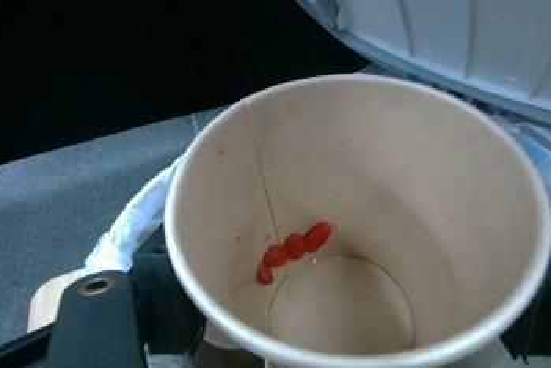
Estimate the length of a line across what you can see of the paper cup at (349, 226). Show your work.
True span ≈ 7.5 cm
Edge pixels: (165, 226), (550, 226)
Span in pixels = 550 − 165 = 385 px
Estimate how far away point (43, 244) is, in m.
1.110
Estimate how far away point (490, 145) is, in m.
0.081
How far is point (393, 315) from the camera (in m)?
0.135
